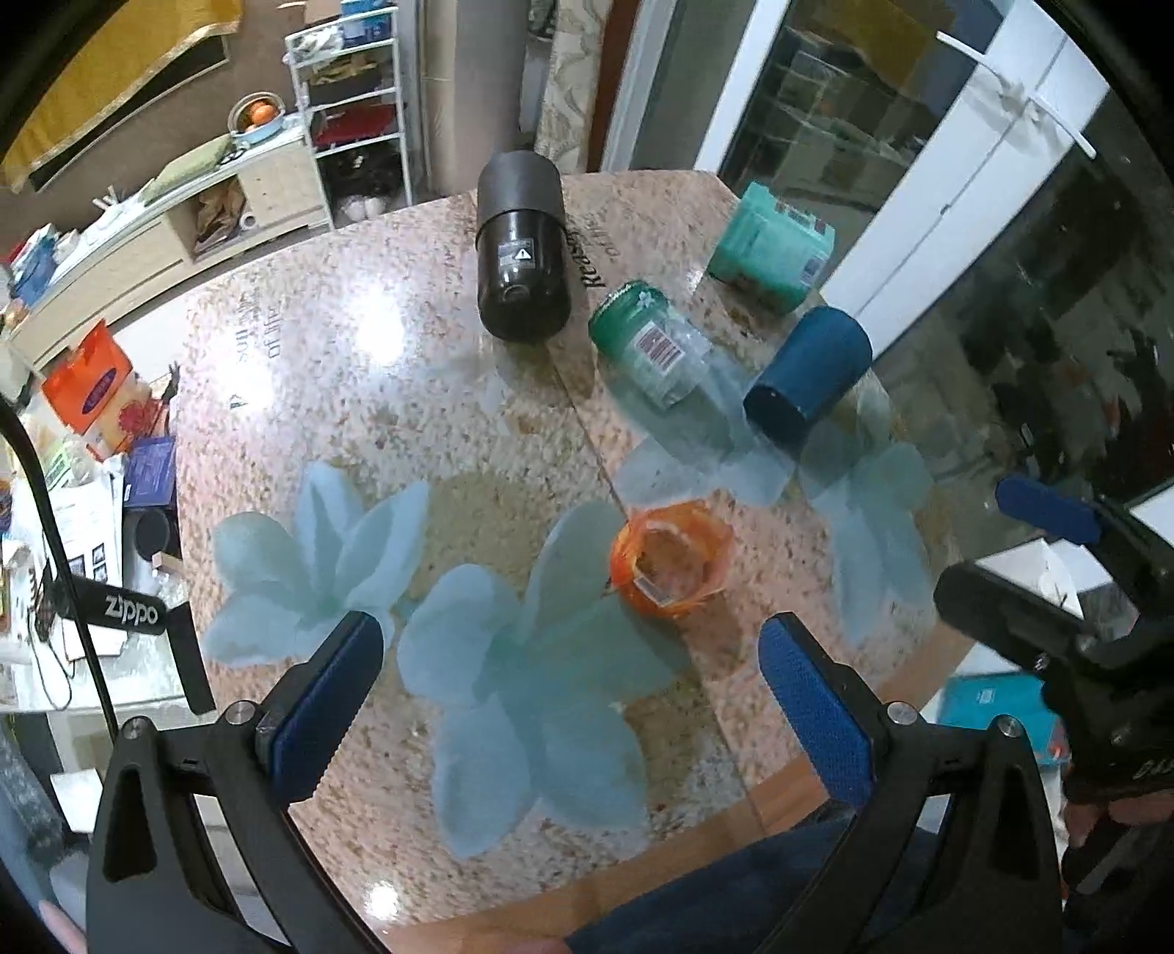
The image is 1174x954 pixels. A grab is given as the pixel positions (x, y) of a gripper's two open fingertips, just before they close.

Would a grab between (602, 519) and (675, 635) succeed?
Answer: Yes

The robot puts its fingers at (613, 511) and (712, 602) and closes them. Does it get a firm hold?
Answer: No

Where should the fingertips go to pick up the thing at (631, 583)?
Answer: [[600, 528], [671, 631]]

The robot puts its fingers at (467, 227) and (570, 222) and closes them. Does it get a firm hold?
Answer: Yes

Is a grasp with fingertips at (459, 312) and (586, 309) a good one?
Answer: No

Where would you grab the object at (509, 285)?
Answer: [[464, 235], [575, 234]]

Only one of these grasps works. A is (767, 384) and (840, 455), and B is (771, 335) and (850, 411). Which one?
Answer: B

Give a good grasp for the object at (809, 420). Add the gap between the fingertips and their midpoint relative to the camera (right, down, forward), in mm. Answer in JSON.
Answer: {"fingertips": [[771, 336], [847, 412]], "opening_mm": 87, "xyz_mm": [187, -92, 321]}

